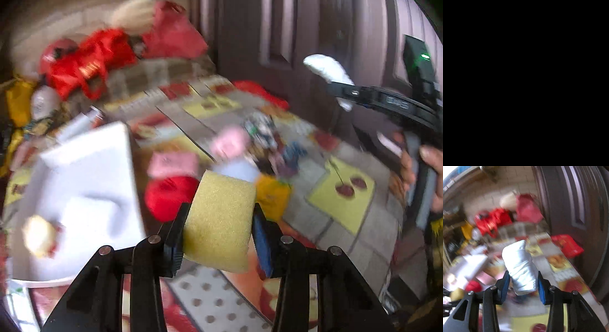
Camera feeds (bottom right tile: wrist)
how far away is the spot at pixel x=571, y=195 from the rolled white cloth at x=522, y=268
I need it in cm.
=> roughly 76.2 cm
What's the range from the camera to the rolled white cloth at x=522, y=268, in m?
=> roughly 0.105 m
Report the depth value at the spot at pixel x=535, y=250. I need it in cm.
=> roughly 49.1 cm
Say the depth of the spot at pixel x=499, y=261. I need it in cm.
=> roughly 44.7 cm
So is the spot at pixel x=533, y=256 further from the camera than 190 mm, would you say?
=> yes
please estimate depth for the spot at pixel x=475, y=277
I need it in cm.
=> roughly 30.5 cm
